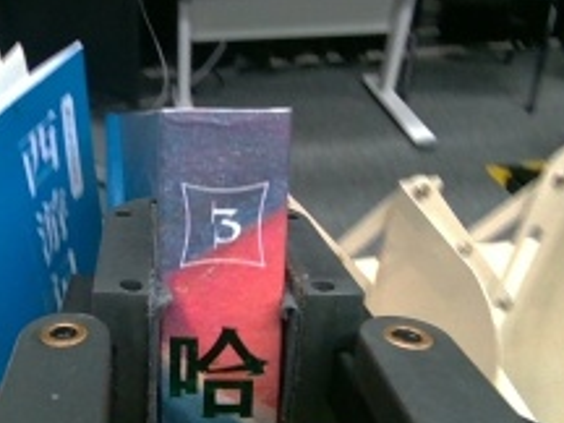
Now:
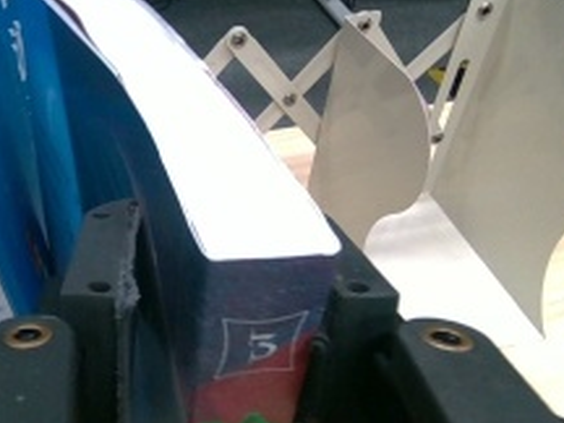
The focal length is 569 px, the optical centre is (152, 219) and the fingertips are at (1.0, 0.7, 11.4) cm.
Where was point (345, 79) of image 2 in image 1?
[400, 238]
